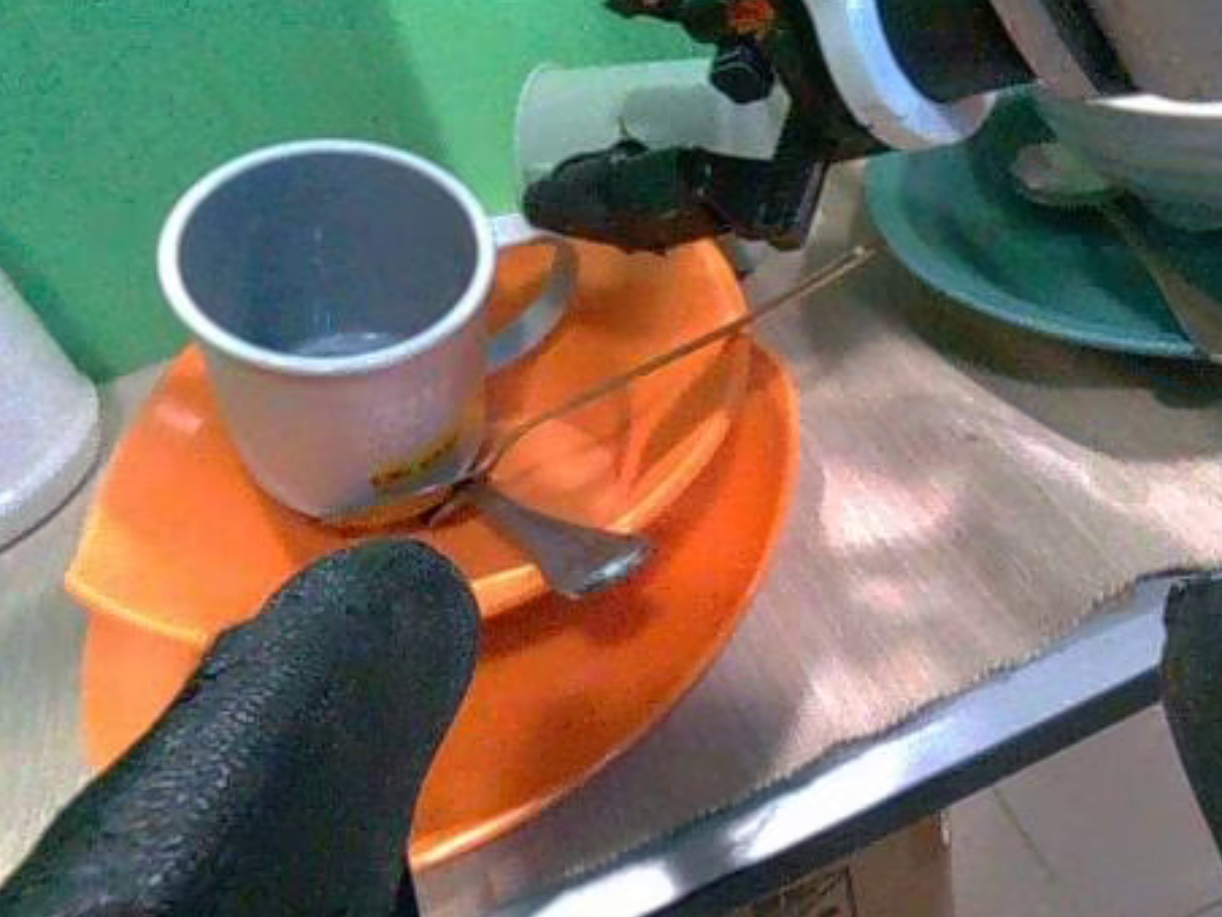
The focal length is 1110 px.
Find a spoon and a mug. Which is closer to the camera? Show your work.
Spoon: at (1053, 179), depth ~ 38.4 cm
Mug: at (325, 269), depth ~ 32.1 cm
Depths: 32.1 < 38.4
Answer: mug
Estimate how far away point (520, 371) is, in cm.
35.3
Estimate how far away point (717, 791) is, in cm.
25.9
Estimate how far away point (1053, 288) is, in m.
0.36
